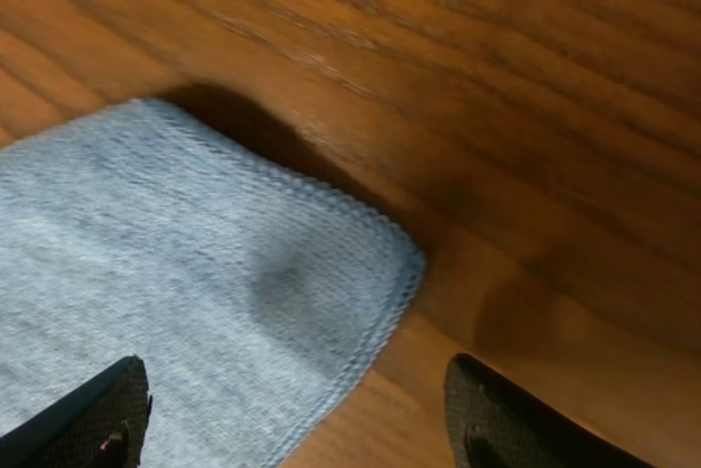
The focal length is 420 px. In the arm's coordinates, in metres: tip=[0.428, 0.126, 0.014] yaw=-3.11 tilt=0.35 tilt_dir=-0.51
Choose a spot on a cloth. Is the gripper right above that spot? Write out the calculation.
Cloth: pixel (121, 240)
Where the gripper would land: (316, 339)
Error right in the image: about -0.056 m
Error up in the image: about 0.025 m
Image right, in the arm's axes = (cos(yaw), sin(yaw)) = (cos(-3.11), sin(-3.11)) = (-1.000, -0.032)
Image up, in the arm's axes = (-sin(yaw), cos(yaw)) = (0.032, -1.000)
Move = error right * image right + error up * image up = -0.056 * (-1.000, -0.032) + 0.025 * (0.032, -1.000) = (0.057, -0.023) m
Target = tip + move = (0.428, 0.126) + (0.057, -0.023) = (0.485, 0.103) m
Distance to move = sqrt(0.057^2 + (-0.023)^2) = 0.061 m
Lined up (within 0.02 m)? 0.061 >= 0.02, so no
